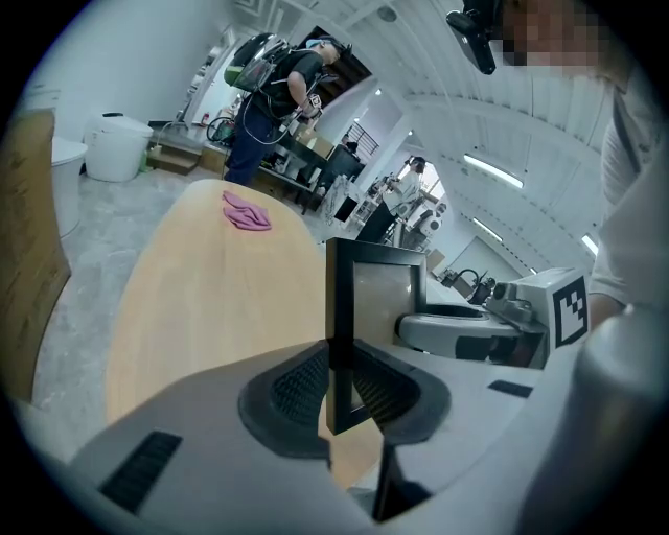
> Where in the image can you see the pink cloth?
column 247, row 213
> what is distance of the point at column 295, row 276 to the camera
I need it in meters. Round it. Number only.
0.4
